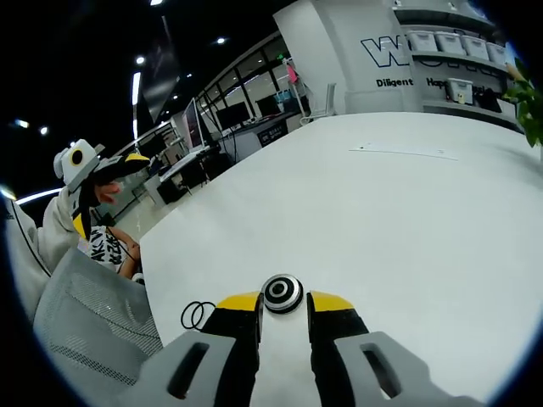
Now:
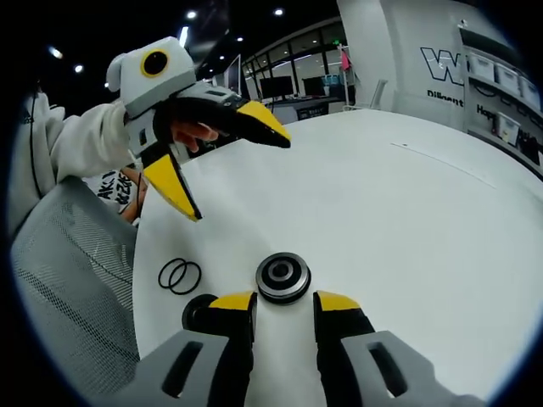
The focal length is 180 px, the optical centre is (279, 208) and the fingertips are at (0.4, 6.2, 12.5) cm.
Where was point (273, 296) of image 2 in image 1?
[274, 308]
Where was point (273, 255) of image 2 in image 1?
[271, 278]
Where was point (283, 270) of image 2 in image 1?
[280, 288]
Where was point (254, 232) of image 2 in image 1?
[246, 260]
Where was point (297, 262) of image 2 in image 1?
[290, 280]
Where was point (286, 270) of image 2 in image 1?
[282, 288]
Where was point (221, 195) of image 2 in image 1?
[208, 233]
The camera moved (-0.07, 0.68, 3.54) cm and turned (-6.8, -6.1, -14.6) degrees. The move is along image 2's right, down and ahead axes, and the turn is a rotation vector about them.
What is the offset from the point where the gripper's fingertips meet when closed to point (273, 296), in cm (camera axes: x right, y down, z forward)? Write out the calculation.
Match in image 1: (274, 308)
Lens distortion: too large to triangulate
Depth ≈ 12.1 cm
Right of the camera ≈ -0.4 cm
Down from the camera ≈ 6.4 cm
Offset = (right, down, depth) − fingertips = (-0.4, 6.4, 12.1) − (0.4, 6.2, 12.5) = (-0.8, 0.2, -0.4) cm
Would closing now pinch that exact spot? yes
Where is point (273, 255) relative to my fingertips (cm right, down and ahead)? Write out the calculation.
Match in image 1: (271, 278)
Lens distortion: small
Without the rotation = (271, 278) rotated by (6.8, 6.1, 14.6) degrees = (276, 253)
Shift in x = 276 − 273 = 3 px, too small to triangulate
Depth ≈ 14.7 cm
Right of the camera = (x − centre x) × depth / focal length = (273 − 279) × 14.7 / 180 = -0.5 cm
Down from the camera = (y − centre y) × depth / focal length = (255 − 208) × 14.7 / 180 = 3.8 cm
Offset = (right, down, depth) − fingertips = (-0.5, 3.8, 14.7) − (0.4, 6.2, 12.5) = (-0.9, -2.4, 2.2) cm
Would closing now pinch that exact spot? no
